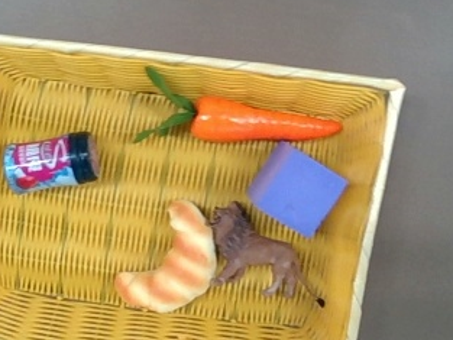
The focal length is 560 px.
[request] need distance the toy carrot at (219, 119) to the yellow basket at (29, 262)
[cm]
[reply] approx. 24.2 cm
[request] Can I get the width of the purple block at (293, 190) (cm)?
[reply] approx. 7.1 cm
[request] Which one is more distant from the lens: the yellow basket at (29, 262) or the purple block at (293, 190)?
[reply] the yellow basket
